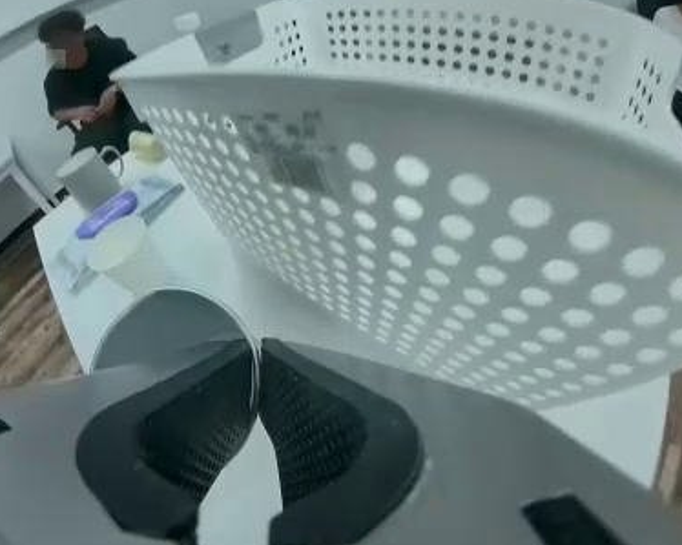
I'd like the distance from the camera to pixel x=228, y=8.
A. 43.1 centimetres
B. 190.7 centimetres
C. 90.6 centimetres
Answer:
B.
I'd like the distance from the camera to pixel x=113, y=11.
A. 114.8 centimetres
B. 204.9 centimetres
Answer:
A.
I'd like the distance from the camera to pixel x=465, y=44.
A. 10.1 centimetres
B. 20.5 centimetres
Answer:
B.
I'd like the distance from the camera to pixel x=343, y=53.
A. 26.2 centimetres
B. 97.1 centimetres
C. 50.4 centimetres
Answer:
A.
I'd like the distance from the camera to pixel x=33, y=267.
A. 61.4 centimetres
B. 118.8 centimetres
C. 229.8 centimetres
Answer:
B.
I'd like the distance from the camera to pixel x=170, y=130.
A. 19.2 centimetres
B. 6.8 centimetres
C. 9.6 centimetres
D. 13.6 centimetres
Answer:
D.
